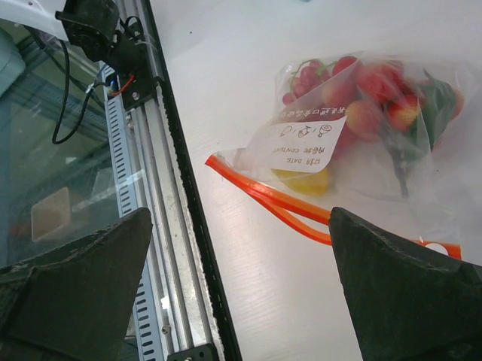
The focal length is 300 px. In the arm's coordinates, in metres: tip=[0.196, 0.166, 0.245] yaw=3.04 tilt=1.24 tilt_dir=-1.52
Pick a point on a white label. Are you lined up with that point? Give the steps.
White label: at (297, 147)
Going straight down, the gripper lands at: (321, 248)
Error right in the picture ≈ 0.010 m (measured parallel to the ground, though from here the point appears left of the landing spot)
Error up in the picture ≈ 0.075 m
Picture right, in the arm's axes = (cos(yaw), sin(yaw)) = (cos(3.04), sin(3.04)) = (-0.995, 0.101)
Picture up, in the arm's axes = (-sin(yaw), cos(yaw)) = (-0.101, -0.995)
Move = error right * picture right + error up * picture up = 0.010 * (-0.995, 0.101) + 0.075 * (-0.101, -0.995) = (-0.018, -0.074) m
Target = tip + move = (0.196, 0.166) + (-0.018, -0.074) = (0.178, 0.092) m
Distance to move = sqrt((-0.018)^2 + (-0.074)^2) = 0.076 m
Lined up (within 0.02 m)? 0.076 >= 0.02, so no
